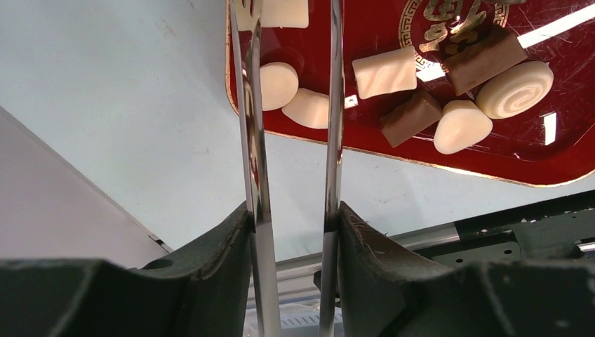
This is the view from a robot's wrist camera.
In the gripper's forward direction, the gap from the tips to the red tray located at x=519, y=158 measures 2.3 inches.
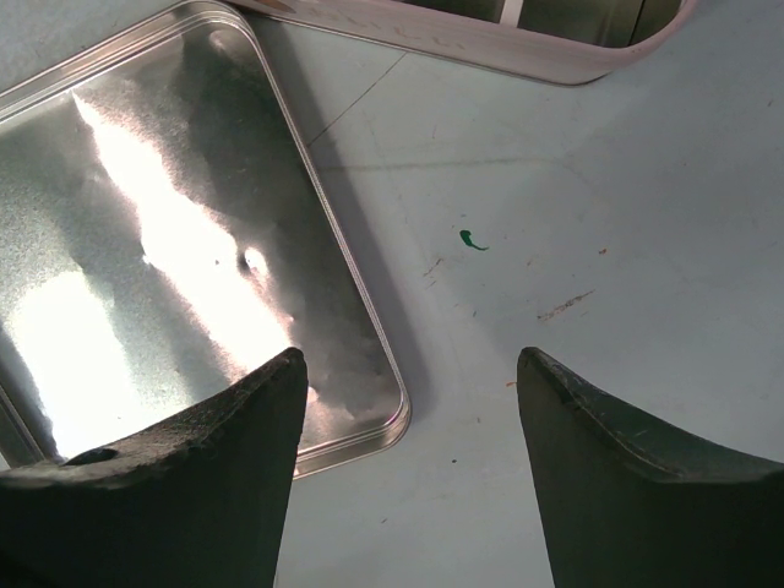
In the gripper's forward direction, the gap from the tips to the tin lid located at x=132, y=245 measures 2.9 inches.
